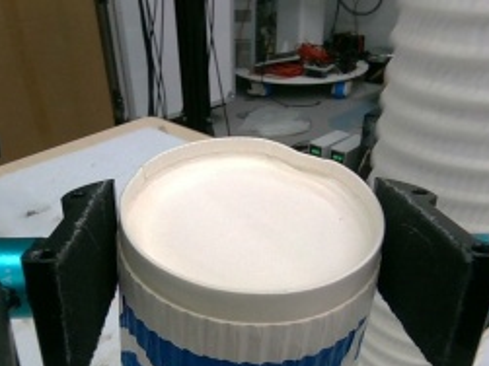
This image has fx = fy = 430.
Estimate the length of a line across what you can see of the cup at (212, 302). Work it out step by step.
Real size ≈ 5.2 cm
Endpoints: (123, 302), (371, 302)
Apparent size = 371 − 123 = 248 px
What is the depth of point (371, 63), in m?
3.154
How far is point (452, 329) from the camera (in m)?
0.076
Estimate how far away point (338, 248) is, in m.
0.086
